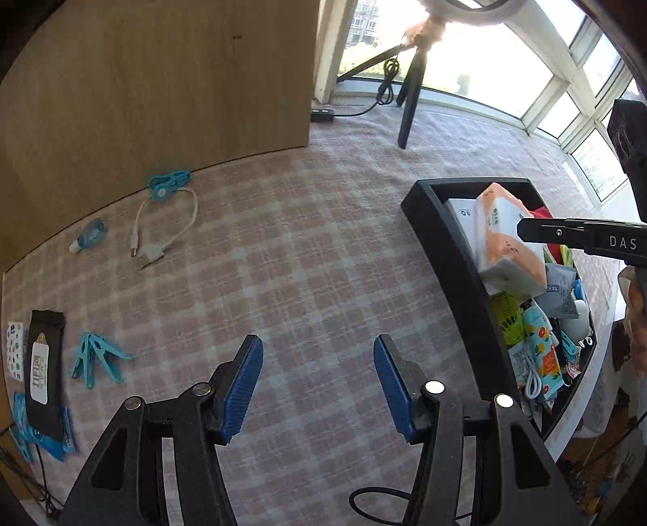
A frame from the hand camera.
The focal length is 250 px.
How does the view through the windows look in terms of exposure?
Bright and overexposed
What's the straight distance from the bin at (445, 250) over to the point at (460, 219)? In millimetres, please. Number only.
53
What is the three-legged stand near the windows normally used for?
Holding equipment steady
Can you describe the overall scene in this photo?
Black robot grippers with blue tips reach over a table covered in a checked cloth. Small items such as a white cable and blue clips lie on the cloth, and a black container full of assorted goods sits on the right. Large windows let in daylight at the top right.
